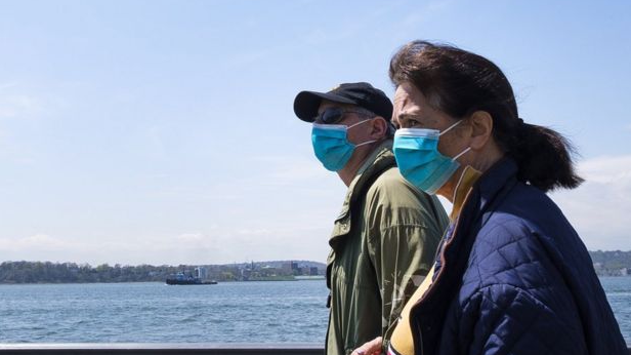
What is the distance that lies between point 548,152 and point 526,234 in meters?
0.38

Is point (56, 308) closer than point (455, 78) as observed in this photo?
No

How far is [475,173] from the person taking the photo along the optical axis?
77.7 inches

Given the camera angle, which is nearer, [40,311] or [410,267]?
[410,267]

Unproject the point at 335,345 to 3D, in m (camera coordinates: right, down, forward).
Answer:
(0.08, 0.63, 2.95)

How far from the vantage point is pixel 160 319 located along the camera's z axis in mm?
36651

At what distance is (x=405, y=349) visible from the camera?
187 centimetres

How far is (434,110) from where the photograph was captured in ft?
6.58

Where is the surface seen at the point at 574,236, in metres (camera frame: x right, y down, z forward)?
(0.59, 0.13, 1.79)

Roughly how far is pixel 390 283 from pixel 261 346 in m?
1.33

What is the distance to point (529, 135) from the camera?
196 cm

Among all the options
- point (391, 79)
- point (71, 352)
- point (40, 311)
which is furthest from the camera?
point (40, 311)

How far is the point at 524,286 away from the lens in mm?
1581

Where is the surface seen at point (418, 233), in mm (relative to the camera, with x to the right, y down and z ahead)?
(357, 193, 2722)

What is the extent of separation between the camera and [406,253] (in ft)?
8.88

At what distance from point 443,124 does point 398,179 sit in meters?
0.90

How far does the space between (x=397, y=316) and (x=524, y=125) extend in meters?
0.93

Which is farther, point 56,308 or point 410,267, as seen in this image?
point 56,308

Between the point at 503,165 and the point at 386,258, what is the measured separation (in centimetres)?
93

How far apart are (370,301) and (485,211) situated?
1124 mm

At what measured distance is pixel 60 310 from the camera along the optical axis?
5254 centimetres

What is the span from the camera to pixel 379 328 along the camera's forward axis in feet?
9.36

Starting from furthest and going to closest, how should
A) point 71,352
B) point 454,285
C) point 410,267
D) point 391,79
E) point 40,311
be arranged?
point 40,311 > point 71,352 > point 410,267 > point 391,79 > point 454,285
